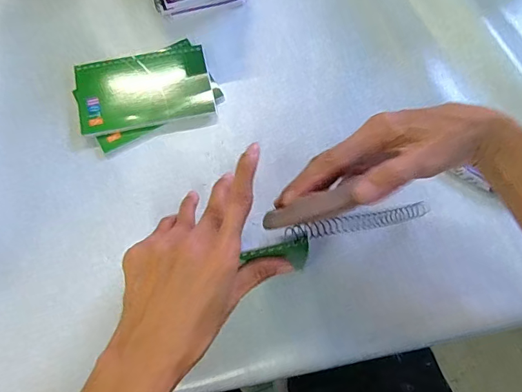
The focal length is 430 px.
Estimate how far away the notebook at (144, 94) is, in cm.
43.0
